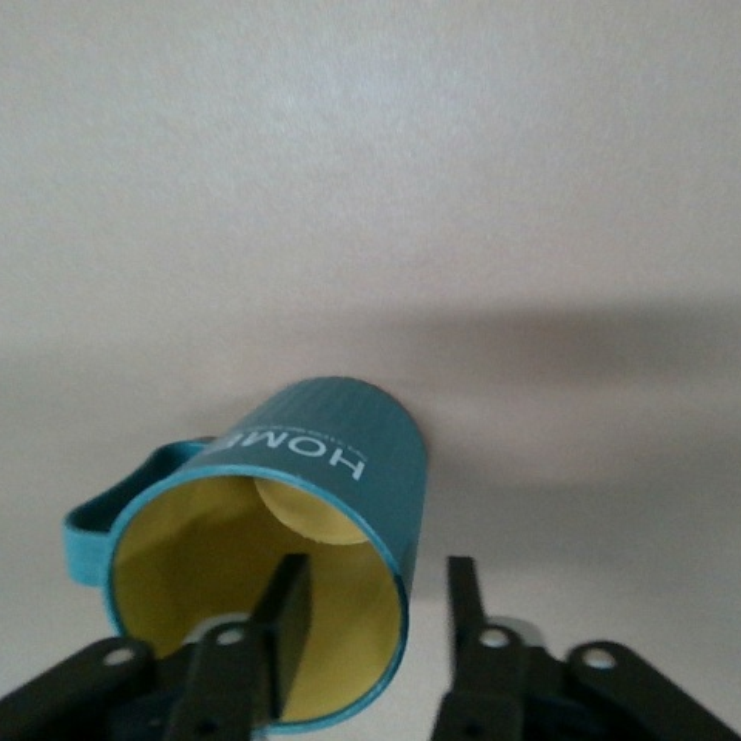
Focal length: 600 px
Getting the TCP in line with the cup at (318, 477) takes 1.5 centimeters to the left and 3.4 centimeters up.
